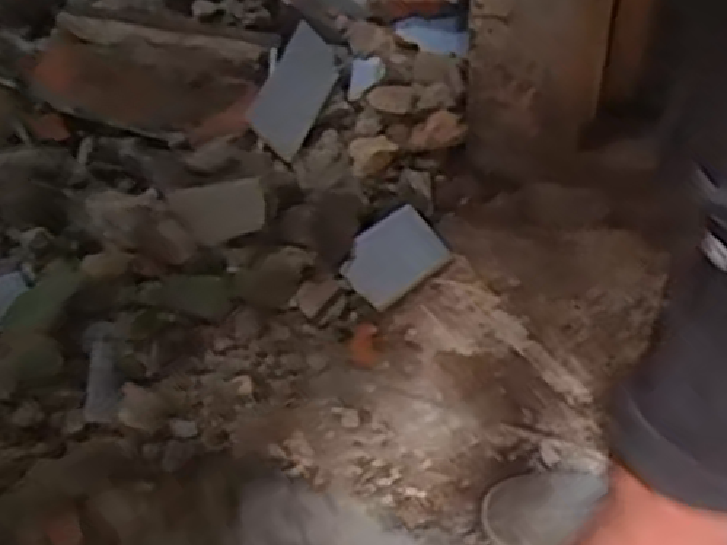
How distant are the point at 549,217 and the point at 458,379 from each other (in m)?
0.278

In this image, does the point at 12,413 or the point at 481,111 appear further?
the point at 481,111

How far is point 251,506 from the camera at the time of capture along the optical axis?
868 mm

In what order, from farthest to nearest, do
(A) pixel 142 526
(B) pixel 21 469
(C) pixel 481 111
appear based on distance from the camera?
(C) pixel 481 111 → (B) pixel 21 469 → (A) pixel 142 526

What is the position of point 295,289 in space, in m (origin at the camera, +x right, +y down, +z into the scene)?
(-0.085, 0.021, 1.188)

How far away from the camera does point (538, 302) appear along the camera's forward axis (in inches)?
46.00

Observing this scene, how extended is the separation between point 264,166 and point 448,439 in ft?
1.422

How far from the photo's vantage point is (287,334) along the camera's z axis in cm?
112.5

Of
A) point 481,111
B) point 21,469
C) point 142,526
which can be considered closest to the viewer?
point 142,526

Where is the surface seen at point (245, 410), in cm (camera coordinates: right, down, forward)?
(-13.1, 15.3, 106.2)

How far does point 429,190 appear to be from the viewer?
1257 mm

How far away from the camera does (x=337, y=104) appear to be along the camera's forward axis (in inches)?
52.74

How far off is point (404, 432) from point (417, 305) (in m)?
0.187

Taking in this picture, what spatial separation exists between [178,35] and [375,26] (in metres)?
0.287

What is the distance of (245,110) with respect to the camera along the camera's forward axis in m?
1.272

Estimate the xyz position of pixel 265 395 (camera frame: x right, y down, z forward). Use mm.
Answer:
(-110, 139, 1078)

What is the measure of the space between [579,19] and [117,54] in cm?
60.3

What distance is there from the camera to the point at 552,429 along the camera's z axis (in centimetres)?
104.1

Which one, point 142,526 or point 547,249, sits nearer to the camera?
point 142,526

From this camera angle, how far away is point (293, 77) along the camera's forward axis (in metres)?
1.297

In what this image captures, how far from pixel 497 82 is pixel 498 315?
11.23 inches

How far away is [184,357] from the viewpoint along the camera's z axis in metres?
1.099

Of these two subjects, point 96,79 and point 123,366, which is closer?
point 123,366
